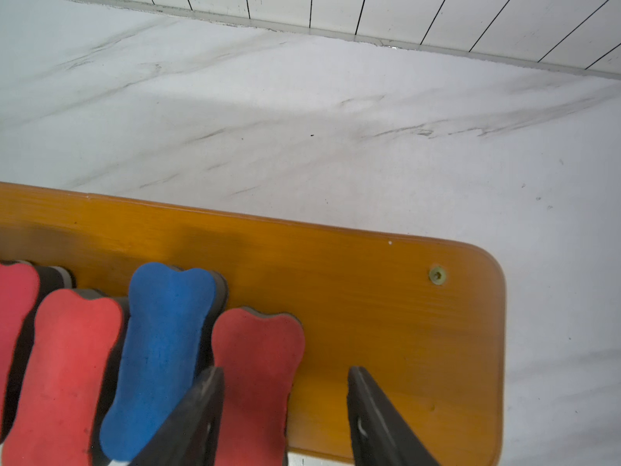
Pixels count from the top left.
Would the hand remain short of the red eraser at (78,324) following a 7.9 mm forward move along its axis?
Yep.

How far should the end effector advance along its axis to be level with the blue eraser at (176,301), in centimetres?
2.2 cm ahead.

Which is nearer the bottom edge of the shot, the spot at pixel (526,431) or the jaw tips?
The spot at pixel (526,431) is closer to the bottom edge than the jaw tips.

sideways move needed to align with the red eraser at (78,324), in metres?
Roughly 0.087 m left for the red eraser at (78,324).

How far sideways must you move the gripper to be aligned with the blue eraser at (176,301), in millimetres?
45 mm left, roughly.

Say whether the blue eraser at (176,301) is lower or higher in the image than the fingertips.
The blue eraser at (176,301) is higher in the image.

